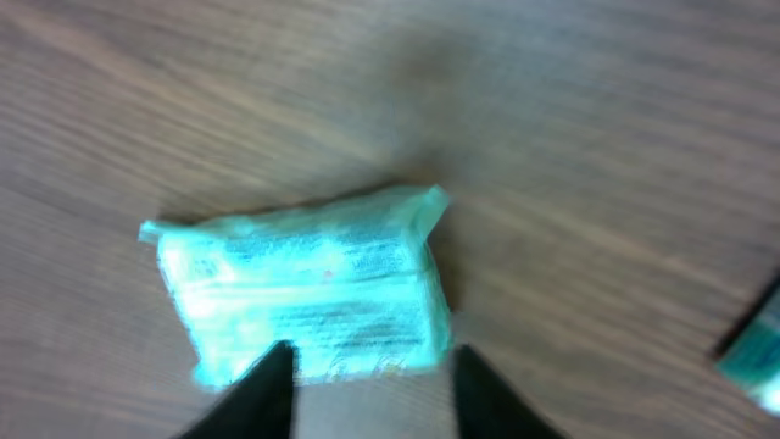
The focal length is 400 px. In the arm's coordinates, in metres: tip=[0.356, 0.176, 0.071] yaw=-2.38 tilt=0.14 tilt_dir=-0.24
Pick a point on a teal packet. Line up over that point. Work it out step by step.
Teal packet: at (315, 276)
Going straight down, the gripper lands at: (396, 278)
Gap right in the image ~ -0.029 m
Gap up in the image ~ -0.001 m
Image right, in the arm's axes = (cos(yaw), sin(yaw)) = (cos(-2.38), sin(-2.38)) = (-0.724, -0.690)
Image up, in the arm's axes = (-sin(yaw), cos(yaw)) = (0.690, -0.724)
Move = gap right * image right + gap up * image up = -0.029 * (-0.724, -0.690) + (-0.001) * (0.690, -0.724) = (0.020, 0.021) m
New position = tip + move = (0.356, 0.176) + (0.020, 0.021) = (0.376, 0.197) m
Length of the move = sqrt(0.020**2 + 0.021**2) = 0.029 m
Already lined up (within 0.02 m)? 0.029 >= 0.02, so no
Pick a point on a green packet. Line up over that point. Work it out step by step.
Green packet: at (748, 365)
Going straight down, the gripper lands at: (396, 278)
Gap right in the image ~ 0.149 m
Gap up in the image ~ -0.048 m
Image right, in the arm's axes = (cos(yaw), sin(yaw)) = (cos(-2.38), sin(-2.38)) = (-0.724, -0.690)
Image up, in the arm's axes = (-sin(yaw), cos(yaw)) = (0.690, -0.724)
Move = gap right * image right + gap up * image up = 0.149 * (-0.724, -0.690) + (-0.048) * (0.690, -0.724) = (-0.141, -0.068) m
New position = tip + move = (0.356, 0.176) + (-0.141, -0.068) = (0.215, 0.108) m
Length of the move = sqrt((-0.141)**2 + (-0.068)**2) = 0.157 m
Already lined up (within 0.02 m)? 0.157 >= 0.02, so no
